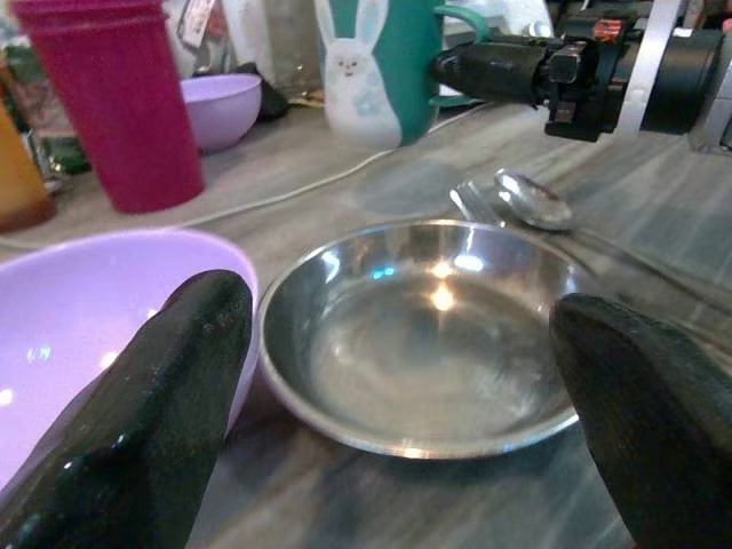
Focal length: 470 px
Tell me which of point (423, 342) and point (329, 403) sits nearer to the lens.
Point (329, 403)

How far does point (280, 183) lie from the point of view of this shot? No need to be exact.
Approx. 421 mm

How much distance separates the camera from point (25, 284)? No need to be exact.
Approx. 201 mm

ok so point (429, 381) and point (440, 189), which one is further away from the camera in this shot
Point (440, 189)

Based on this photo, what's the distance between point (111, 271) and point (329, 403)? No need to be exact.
Approx. 119 mm

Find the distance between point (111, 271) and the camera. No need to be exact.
Approx. 213 mm

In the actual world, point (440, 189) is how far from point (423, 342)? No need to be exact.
Approx. 190 mm

